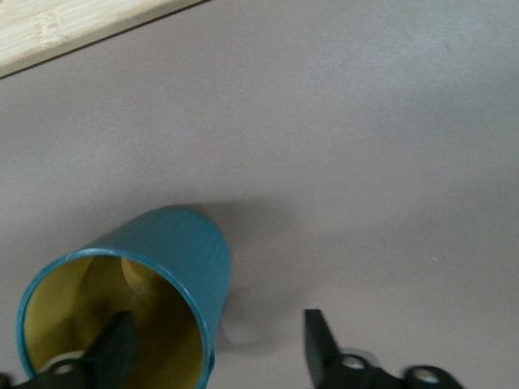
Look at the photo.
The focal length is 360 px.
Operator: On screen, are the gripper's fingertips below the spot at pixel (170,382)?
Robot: No.
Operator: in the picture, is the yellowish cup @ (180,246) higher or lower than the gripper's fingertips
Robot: Higher.
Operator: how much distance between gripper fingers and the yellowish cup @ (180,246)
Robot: 1.5 inches.
